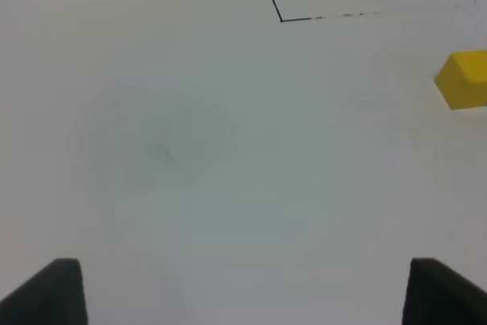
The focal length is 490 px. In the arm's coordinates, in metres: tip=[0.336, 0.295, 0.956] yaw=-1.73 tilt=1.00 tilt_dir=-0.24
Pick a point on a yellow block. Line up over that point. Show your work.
Yellow block: at (463, 78)
Where the gripper would land: below the picture
Gap right in the picture ≈ 0.225 m
Gap up in the picture ≈ 0.257 m
Picture right, in the arm's axes = (cos(yaw), sin(yaw)) = (cos(-1.73), sin(-1.73)) = (-0.159, -0.987)
Picture up, in the arm's axes = (-sin(yaw), cos(yaw)) = (0.987, -0.159)
Move = gap right × picture right + gap up × picture up = 0.225 × (-0.159, -0.987) + 0.257 × (0.987, -0.159) = (0.218, -0.263) m
Goal = tip + move = (0.336, 0.295) + (0.218, -0.263) = (0.554, 0.032) m
Distance to move = √(0.218² + (-0.263)²) = 0.342 m
Lined up before the move (within 0.02 m)? 0.342 ≥ 0.02, so no
